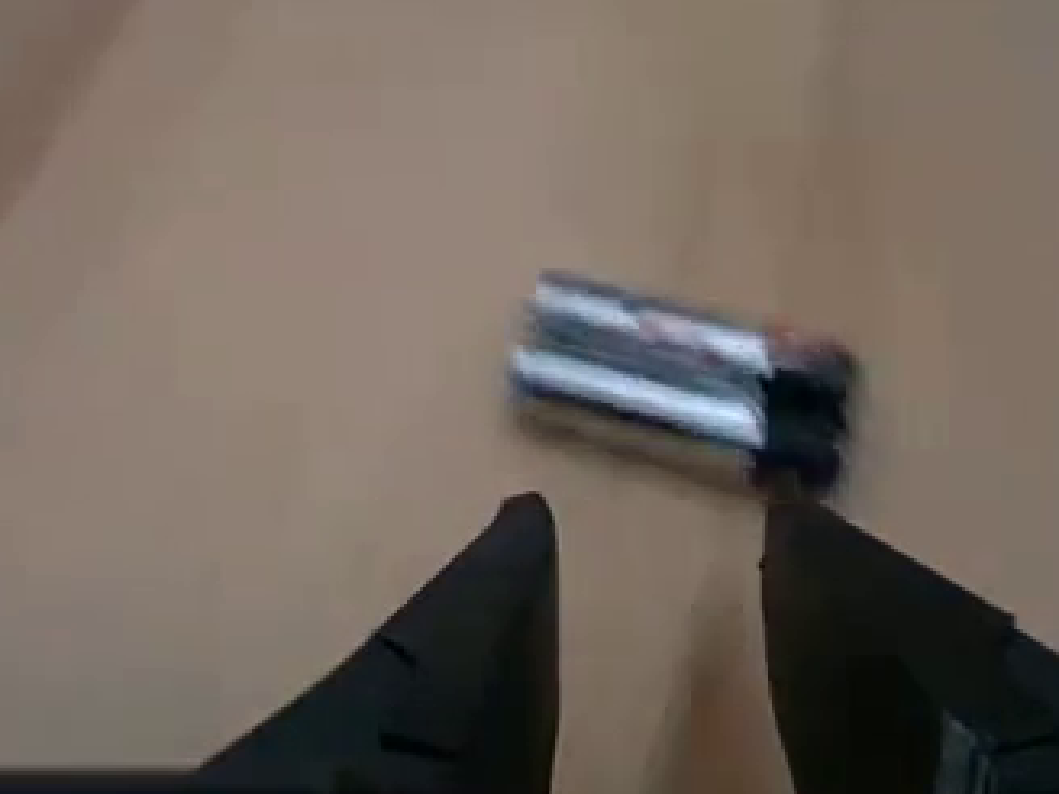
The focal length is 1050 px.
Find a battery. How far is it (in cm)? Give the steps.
Location: (699, 388)
Edge pixels: (521, 342), (846, 426)
Span in pixels = √((846 − 521)² + (426 − 342)²) = 336 px
Real span ≈ 4.2 cm
Distance from the camera = focal length × real span / span in pixels = 1050 × 4.2 / 336 = 13.1 cm
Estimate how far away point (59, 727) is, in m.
0.118
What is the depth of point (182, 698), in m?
0.120
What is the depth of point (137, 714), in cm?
11.9
